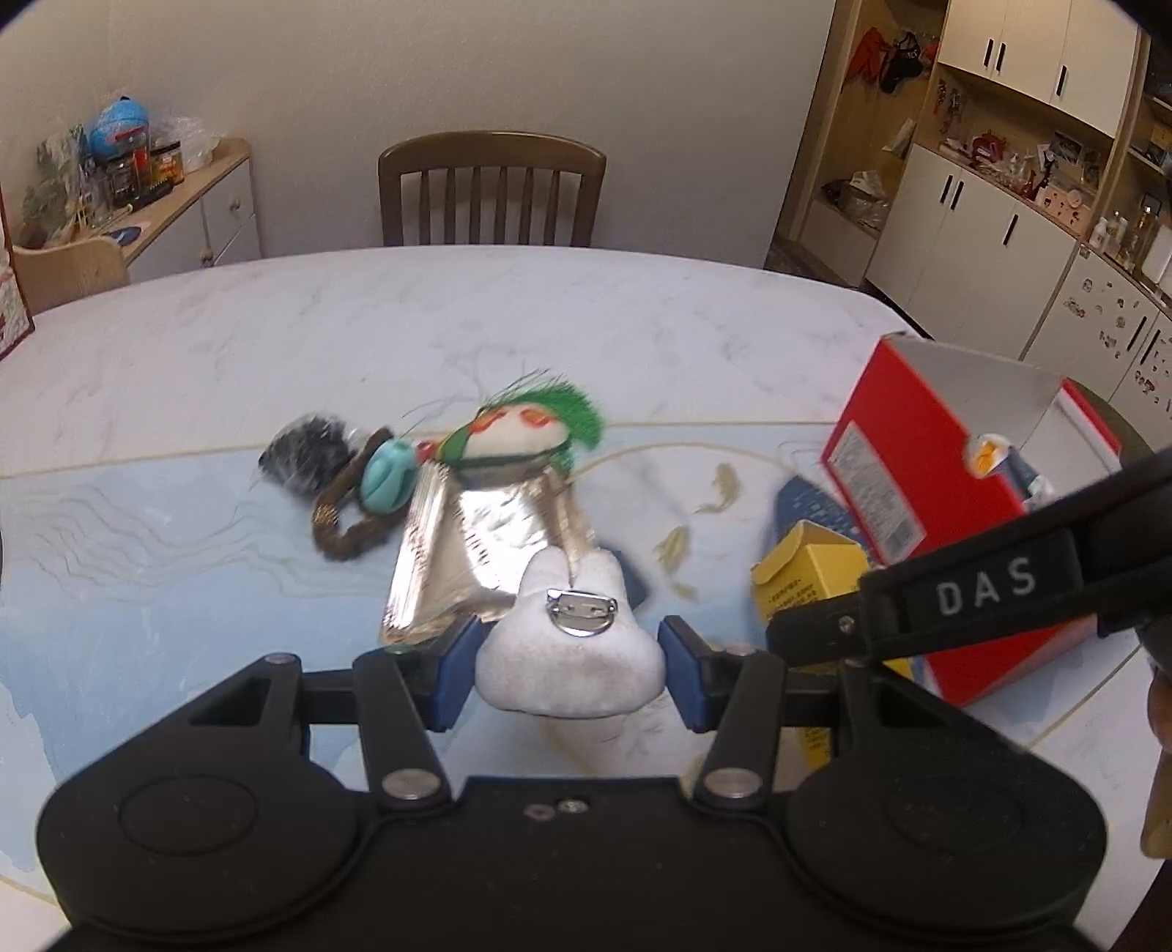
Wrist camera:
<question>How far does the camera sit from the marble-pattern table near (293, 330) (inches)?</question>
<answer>The camera is 15.8 inches from the marble-pattern table near (293, 330).</answer>
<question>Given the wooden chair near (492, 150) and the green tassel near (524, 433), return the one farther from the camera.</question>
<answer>That would be the wooden chair.</answer>
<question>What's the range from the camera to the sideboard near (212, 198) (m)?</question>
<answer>0.685 metres.</answer>
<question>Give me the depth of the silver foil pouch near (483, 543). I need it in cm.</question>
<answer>That's 24.3 centimetres.</answer>
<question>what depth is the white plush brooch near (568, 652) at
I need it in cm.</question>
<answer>It's roughly 13.7 centimetres from the lens.</answer>
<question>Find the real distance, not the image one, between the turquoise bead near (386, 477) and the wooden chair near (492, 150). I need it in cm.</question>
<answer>About 93.8 centimetres, straight-line.</answer>
